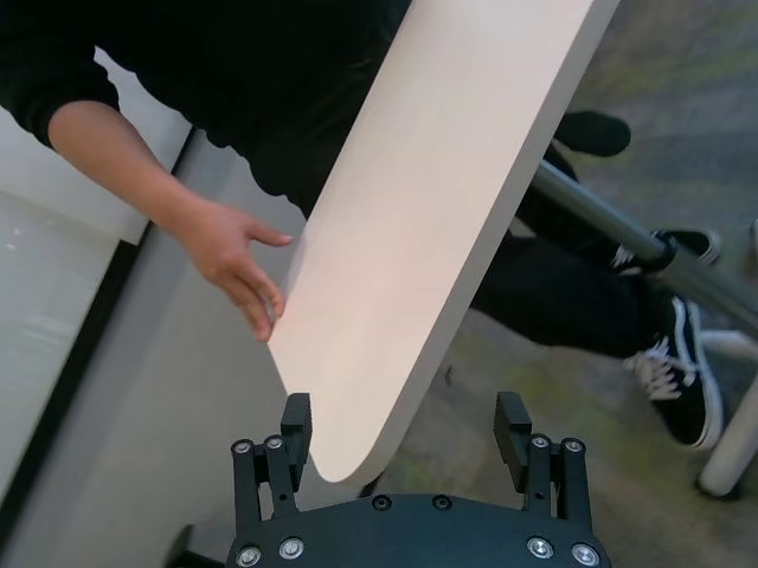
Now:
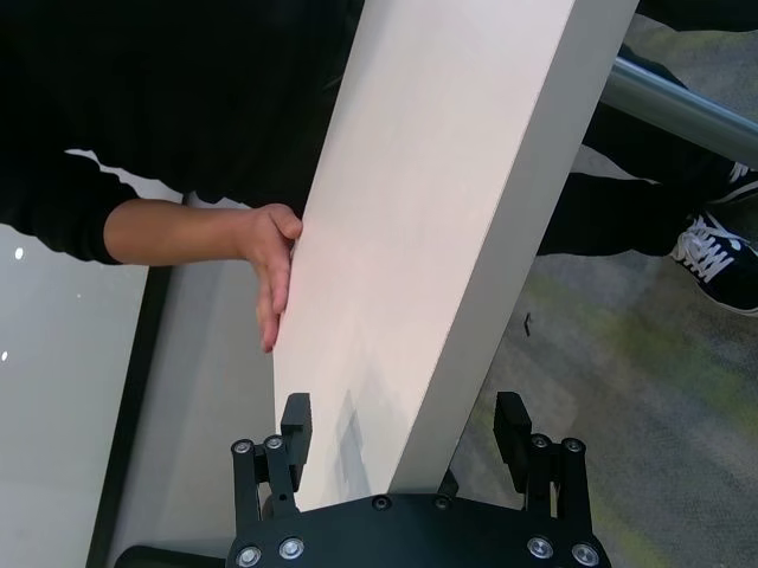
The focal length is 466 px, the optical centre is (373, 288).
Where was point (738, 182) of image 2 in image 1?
[619, 267]
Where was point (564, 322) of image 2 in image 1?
[481, 375]
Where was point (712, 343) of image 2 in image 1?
[597, 394]
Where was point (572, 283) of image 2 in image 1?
[491, 341]
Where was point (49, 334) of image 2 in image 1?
out of view
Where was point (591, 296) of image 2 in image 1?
[506, 353]
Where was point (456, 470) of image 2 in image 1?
hidden
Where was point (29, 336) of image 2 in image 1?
out of view
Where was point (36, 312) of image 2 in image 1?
out of view
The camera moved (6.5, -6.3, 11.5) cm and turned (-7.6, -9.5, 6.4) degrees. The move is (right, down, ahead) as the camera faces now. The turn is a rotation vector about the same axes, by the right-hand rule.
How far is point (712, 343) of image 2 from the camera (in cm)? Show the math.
Match in image 1: (597, 394)
Lens distortion: small
Without the rotation = (597, 394) rotated by (7.6, 9.5, -6.4) degrees = (704, 306)
Parallax in y = 306 - 343 = -37 px
Pixels from centre = 306 - 288 = 18 px
Depth = (focal length * move down - pixels from centre * move ahead) / parallax = (466 * (-6.3) - 18 * 11.5) / (-37) = (-2935.8 - 207) / (-37) = -3142.8 / (-37) = 84.9 cm
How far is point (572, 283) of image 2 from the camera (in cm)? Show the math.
Match in image 1: (491, 341)
Lens distortion: small
Without the rotation = (491, 341) rotated by (7.6, 9.5, -6.4) degrees = (579, 262)
Parallax in y = 262 - 283 = -21 px
Pixels from centre = 262 - 288 = -26 px
Depth = (focal length * move down - pixels from centre * move ahead) / parallax = (466 * (-6.3) - (-26) * 11.5) / (-21) = (-2935.8 - (-299)) / (-21) = -2636.8 / (-21) = 125.6 cm
